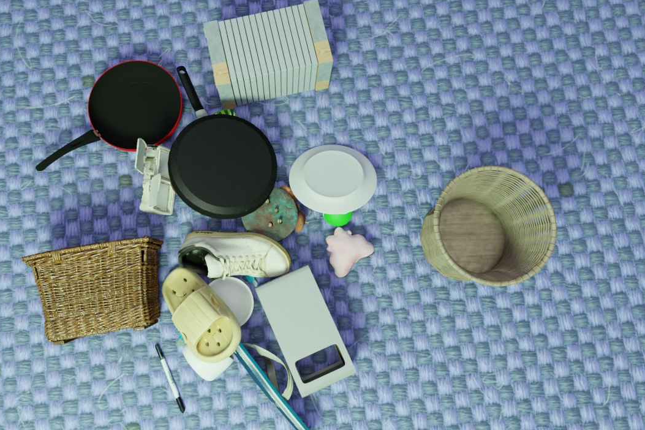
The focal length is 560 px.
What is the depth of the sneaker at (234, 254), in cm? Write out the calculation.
Edges: (178, 255), (289, 255)
True size across the view ≈ 22.8 cm
Size in pixels = 289 − 178 = 111 px
Distance from the camera = focal length × true size ÷ size in pixels = 560 × 22.8 ÷ 111 = 115.0 cm
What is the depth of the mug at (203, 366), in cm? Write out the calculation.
Edges: (182, 349), (232, 362)
True size across the view ≈ 10.6 cm
Size in pixels = √((232 − 182)² + (362 − 349)²) = 52 px
Distance from the camera = focal length × true size ÷ size in pixels = 560 × 10.6 ÷ 52 = 114.2 cm
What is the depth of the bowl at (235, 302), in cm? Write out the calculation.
Edges: (213, 280), (246, 322)
True size across the view ≈ 11.4 cm
Size in pixels = √((246 − 213)² + (322 − 280)²) = 53 px
Distance from the camera = focal length × true size ÷ size in pixels = 560 × 11.4 ÷ 53 = 120.5 cm
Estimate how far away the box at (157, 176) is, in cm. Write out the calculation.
Edges: (143, 139), (151, 213)
True size across the view ≈ 15.4 cm
Size in pixels = √((151 − 143)² + (213 − 139)²) = 74 px
Distance from the camera = focal length × true size ÷ size in pixels = 560 × 15.4 ÷ 74 = 116.5 cm
